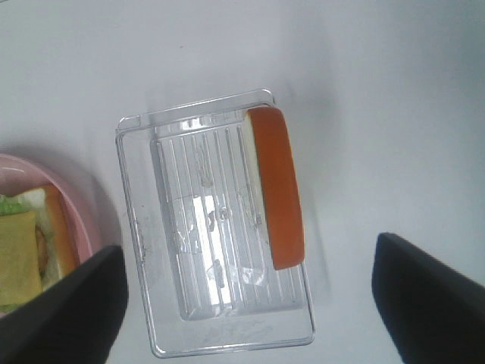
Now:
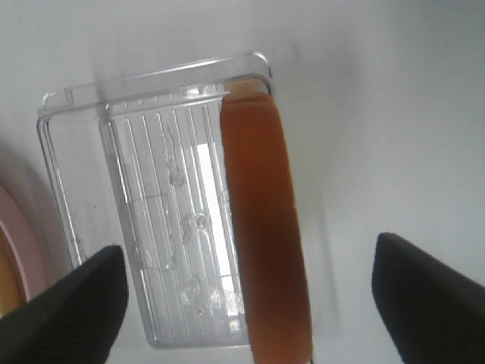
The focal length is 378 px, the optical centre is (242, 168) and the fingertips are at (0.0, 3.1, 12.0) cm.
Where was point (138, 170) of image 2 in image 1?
[177, 177]
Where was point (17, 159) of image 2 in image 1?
[85, 172]
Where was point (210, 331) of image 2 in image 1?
[230, 303]
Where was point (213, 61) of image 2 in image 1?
[234, 95]
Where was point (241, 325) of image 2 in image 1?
[254, 296]
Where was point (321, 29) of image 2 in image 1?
[308, 74]
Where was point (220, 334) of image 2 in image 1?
[238, 304]
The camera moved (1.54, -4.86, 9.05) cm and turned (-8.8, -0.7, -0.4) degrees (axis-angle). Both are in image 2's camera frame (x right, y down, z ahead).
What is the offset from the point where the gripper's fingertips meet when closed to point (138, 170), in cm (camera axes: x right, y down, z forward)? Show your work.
Same point in image 1: (177, 177)
Lens distortion: small
With the camera's turn undone = (177, 177) rotated by (8.8, 0.7, 0.4) degrees = (181, 118)
Disparity in y = 118 - 170 = -52 px
Pixels from centre = 118 - 168 = -50 px
Depth = (focal length · move down - pixels from centre · move ahead) / disparity = (378 · (-4.86) - (-50) · 9.05) / (-52) = (-1837.08 - (-452.5)) / (-52) = -1384.58 / (-52) = 26.6 cm
Right of the camera = (x - centre x) · depth / focal length = (138 - 242) · 26.6 / 378 = -7.3 cm
Down from the camera = (y - centre y) · depth / focal length = (170 - 168) · 26.6 / 378 = 0.1 cm
From the fingertips = (right, down, depth) - fingertips = (-7.3, 0.1, 26.6) - (0.0, 3.1, 12.0) = (-7.3, -3.0, 14.6) cm
Would the fingertips close on that exact spot? no
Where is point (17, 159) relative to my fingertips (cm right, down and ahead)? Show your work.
Same point in image 1: (85, 172)
Lens distortion: small
With the camera's turn undone = (85, 172) rotated by (8.8, 0.7, 0.4) degrees = (89, 113)
Disparity in x = 89 - 17 = 72 px
Pixels from centre = 89 - 242 = -153 px
Depth = (focal length · move right - pixels from centre · move ahead) / disparity = (378 · 1.54 - (-153) · 9.05) / 72 = (582.12 - (-1384.65)) / 72 = 1966.77 / 72 = 27.3 cm
Right of the camera ≈ -16.0 cm
Down from the camera ≈ -0.6 cm
From the fingertips = (right, down, depth) - fingertips = (-16.0, -0.6, 27.3) - (0.0, 3.1, 12.0) = (-16.0, -3.7, 15.3) cm
Would the fingertips close on that exact spot? no
